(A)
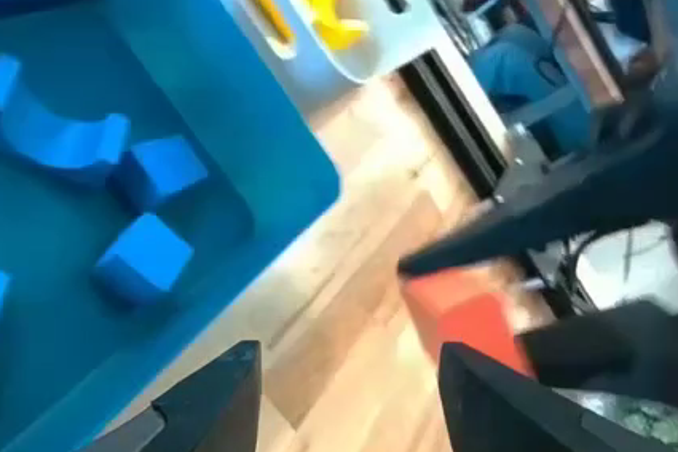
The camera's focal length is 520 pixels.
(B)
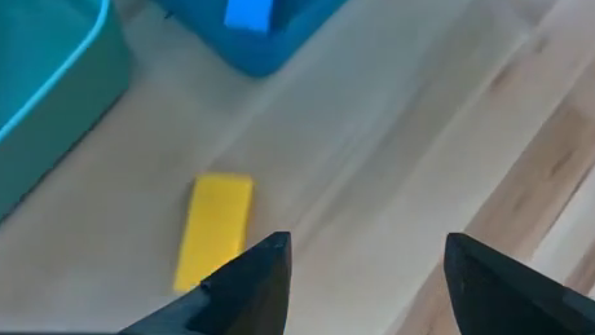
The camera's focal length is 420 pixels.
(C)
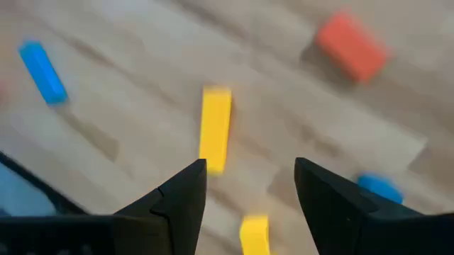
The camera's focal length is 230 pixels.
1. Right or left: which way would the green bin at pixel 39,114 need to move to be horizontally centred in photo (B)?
right
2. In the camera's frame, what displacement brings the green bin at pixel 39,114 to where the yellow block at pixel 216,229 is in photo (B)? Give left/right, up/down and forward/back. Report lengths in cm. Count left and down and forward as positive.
(-4.9, +4.9, +5.9)
